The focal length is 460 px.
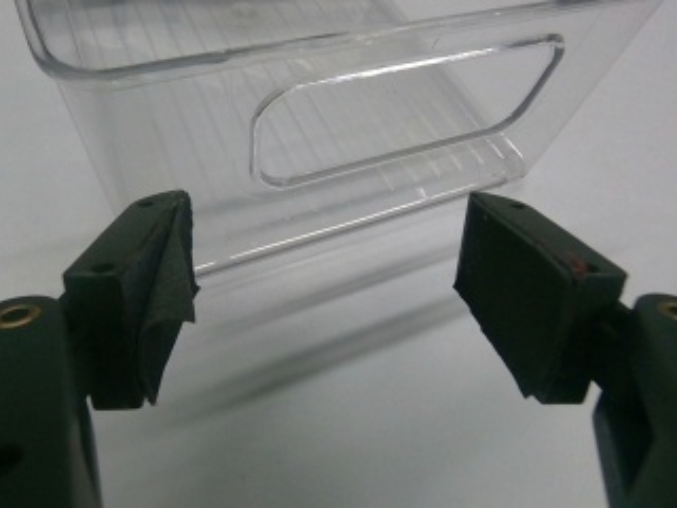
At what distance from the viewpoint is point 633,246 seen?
0.184 metres

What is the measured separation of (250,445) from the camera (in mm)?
122

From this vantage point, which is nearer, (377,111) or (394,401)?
(394,401)

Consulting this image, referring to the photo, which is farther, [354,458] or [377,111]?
[377,111]

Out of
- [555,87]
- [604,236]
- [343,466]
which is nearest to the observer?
[343,466]

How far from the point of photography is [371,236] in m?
0.165

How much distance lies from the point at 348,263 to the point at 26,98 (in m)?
0.140

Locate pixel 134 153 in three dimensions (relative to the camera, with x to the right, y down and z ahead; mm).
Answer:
(-42, -21, 92)

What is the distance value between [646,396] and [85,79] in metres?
0.099

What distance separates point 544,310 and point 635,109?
0.641 ft

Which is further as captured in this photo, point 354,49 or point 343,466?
point 343,466

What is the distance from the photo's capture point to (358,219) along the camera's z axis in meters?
0.167

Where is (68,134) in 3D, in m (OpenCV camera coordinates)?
(-0.100, -0.045, 0.163)

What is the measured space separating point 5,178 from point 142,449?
105 millimetres

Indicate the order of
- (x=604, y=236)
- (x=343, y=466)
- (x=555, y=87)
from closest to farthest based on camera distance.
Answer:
(x=343, y=466)
(x=555, y=87)
(x=604, y=236)

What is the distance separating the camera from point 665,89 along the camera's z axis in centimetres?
24.4

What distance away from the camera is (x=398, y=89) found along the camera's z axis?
0.207 m

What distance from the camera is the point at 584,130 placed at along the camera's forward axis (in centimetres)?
21.6

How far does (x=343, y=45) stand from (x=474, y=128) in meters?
0.126

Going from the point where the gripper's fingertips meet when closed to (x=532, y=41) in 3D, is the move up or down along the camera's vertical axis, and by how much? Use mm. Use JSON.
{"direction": "up", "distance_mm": 49}

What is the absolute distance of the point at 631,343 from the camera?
0.076m

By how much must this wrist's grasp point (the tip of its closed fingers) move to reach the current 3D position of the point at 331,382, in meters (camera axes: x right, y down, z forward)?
(0.001, 0.042, 0.028)

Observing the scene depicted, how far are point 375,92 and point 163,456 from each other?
0.164 metres

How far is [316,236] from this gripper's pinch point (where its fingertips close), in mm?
52

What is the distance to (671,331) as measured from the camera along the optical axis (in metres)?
0.074

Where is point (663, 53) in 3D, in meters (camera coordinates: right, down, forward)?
(0.176, -0.109, 0.261)

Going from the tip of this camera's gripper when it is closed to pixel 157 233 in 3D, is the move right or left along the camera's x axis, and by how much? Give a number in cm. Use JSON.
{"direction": "left", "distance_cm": 3.0}
